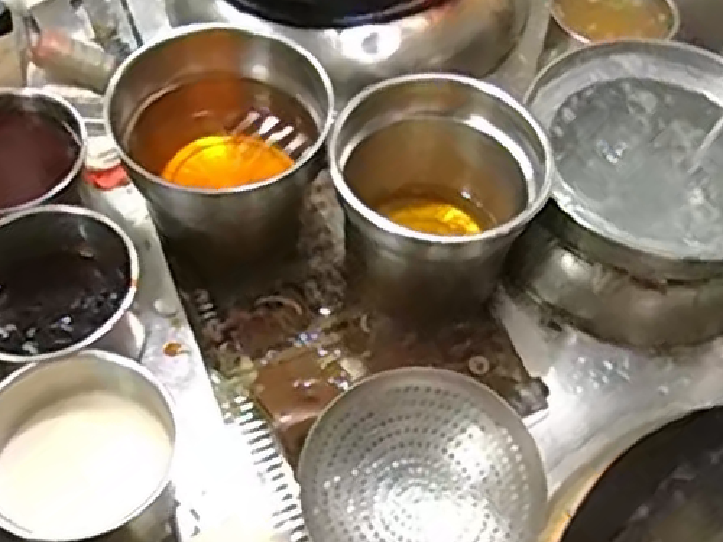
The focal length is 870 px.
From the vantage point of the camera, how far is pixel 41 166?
3.222 ft

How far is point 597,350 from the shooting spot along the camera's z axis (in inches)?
38.21

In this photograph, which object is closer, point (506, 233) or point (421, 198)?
point (506, 233)

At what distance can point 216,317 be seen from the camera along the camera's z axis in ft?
3.21

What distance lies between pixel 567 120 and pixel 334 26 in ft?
1.07

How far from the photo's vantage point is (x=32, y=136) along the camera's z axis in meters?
0.95

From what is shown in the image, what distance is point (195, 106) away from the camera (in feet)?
3.15

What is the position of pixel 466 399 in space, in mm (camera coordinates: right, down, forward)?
(106, 130, 882)

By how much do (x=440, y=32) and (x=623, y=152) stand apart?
304 millimetres

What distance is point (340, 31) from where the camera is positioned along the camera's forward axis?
111.6 cm

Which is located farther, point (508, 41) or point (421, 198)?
point (508, 41)

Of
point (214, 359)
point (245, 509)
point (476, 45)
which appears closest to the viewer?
point (245, 509)

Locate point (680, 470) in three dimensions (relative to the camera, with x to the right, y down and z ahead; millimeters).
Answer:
(260, 163, 711)

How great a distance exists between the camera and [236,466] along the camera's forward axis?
2.852 ft

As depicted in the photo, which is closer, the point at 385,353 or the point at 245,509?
the point at 245,509

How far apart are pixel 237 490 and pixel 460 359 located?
0.958 ft

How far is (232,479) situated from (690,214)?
1.773ft

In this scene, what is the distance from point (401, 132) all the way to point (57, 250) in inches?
15.59

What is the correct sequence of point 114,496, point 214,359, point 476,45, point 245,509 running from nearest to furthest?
point 114,496, point 245,509, point 214,359, point 476,45

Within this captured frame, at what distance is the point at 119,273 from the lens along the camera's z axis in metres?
0.88

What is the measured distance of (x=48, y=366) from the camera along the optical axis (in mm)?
778

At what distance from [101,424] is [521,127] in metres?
0.49

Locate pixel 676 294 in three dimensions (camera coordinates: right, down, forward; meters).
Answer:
(0.336, 0.025, 0.934)
